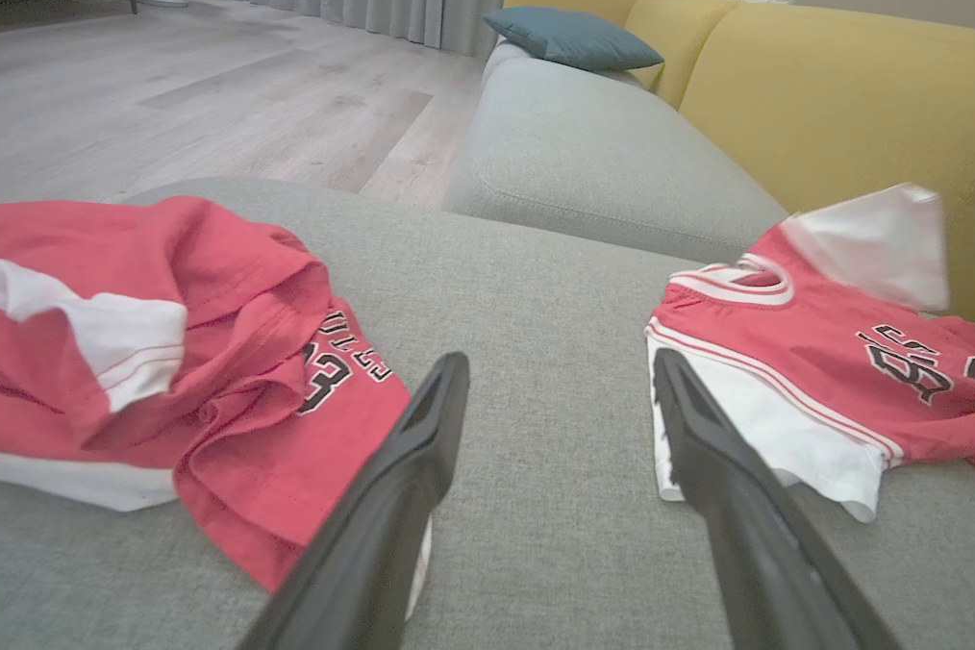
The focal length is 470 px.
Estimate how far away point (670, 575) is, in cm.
18.6
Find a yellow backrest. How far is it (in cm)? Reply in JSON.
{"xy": [854, 103], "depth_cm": 75.8}
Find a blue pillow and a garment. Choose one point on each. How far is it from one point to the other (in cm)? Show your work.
Blue pillow: at (572, 37), depth ≈ 148.8 cm
Garment: at (166, 372), depth ≈ 15.3 cm
Gap across the image ≈ 95.0 cm
Depth gap = 148.8 − 15.3 = 133.5 cm
Straight-line distance = √(gap across the image² + depth gap²) = √(95.0² + 133.5²) = 163.9 cm
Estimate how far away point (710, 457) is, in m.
0.08
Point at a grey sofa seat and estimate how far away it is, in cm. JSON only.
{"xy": [572, 560], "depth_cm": 18.2}
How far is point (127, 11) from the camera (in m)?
2.12
